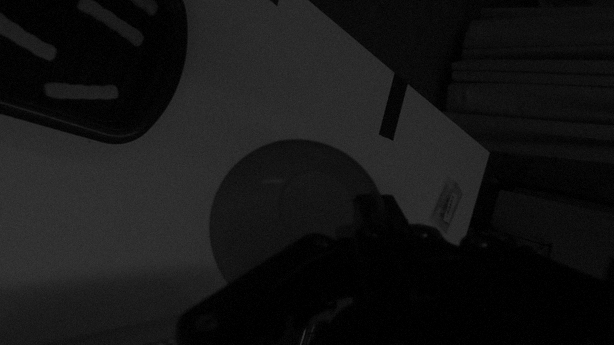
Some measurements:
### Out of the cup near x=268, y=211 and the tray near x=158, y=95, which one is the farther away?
The tray sits farther back.

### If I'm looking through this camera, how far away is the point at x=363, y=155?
It's about 60.6 cm away.

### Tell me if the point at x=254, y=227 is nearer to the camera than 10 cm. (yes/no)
No.

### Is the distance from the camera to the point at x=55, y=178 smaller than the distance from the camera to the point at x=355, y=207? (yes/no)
No.

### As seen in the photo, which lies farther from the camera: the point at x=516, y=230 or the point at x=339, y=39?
The point at x=516, y=230 is the more distant one.

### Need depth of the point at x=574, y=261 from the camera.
Maybe 299.2 cm.

